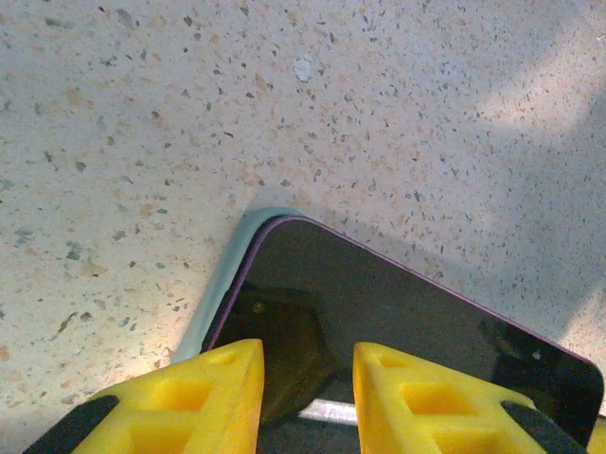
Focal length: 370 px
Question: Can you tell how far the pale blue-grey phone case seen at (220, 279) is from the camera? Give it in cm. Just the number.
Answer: 10.8

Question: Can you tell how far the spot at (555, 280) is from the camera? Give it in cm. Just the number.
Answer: 24.0

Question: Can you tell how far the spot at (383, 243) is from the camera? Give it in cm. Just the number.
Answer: 14.8

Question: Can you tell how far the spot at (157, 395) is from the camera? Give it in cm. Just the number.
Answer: 6.7

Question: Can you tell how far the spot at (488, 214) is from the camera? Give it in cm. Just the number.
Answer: 19.4

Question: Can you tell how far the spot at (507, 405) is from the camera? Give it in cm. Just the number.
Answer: 6.1

